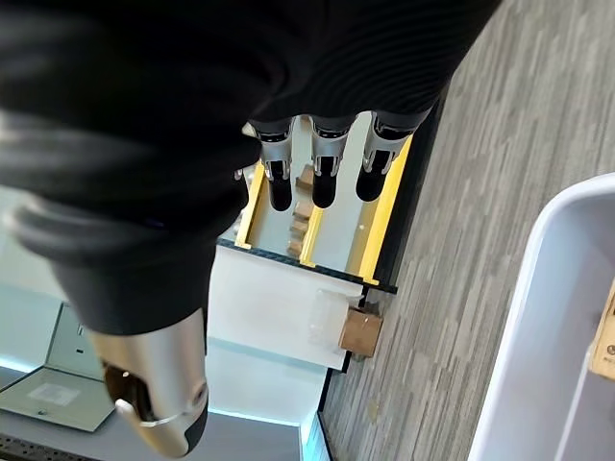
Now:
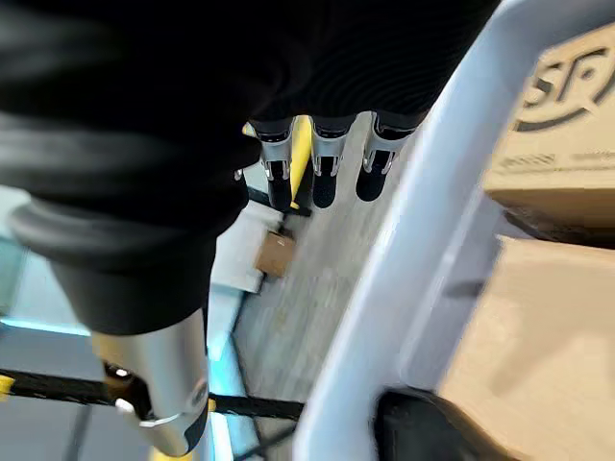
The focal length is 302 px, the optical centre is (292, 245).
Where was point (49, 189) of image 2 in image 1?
on the gripper
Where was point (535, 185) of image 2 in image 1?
out of view
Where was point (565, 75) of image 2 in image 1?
out of view
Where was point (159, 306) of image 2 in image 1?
on the gripper
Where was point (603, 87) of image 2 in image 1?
out of view
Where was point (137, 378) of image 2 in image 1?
on the gripper
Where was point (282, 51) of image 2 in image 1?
on the gripper
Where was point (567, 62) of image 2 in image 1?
out of view
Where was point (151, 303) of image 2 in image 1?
on the gripper
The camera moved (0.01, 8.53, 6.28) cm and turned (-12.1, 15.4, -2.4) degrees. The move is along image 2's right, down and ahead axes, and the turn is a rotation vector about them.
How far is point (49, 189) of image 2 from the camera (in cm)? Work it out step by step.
Same point in image 1: it moves with the camera, so can't triangulate
Depth: about 4.8 cm
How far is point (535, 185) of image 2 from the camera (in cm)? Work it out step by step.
Same point in image 1: out of view, so can't triangulate
Depth: about 20.5 cm
